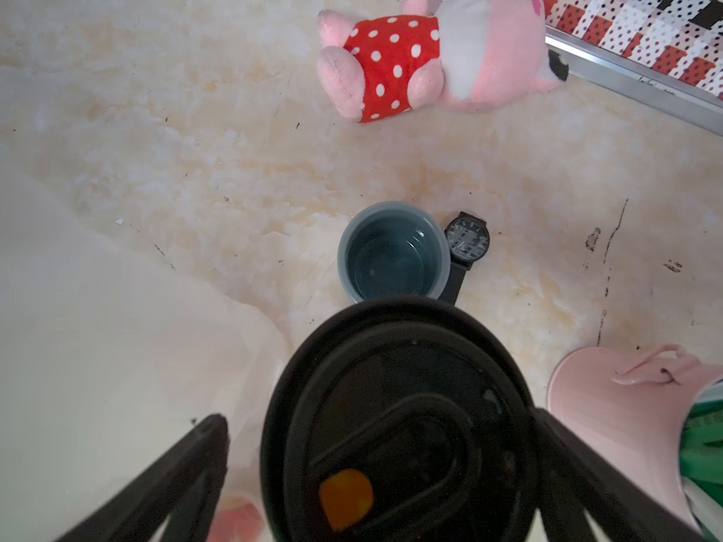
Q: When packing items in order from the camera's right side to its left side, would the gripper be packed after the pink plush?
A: yes
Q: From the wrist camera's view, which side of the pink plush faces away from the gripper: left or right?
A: right
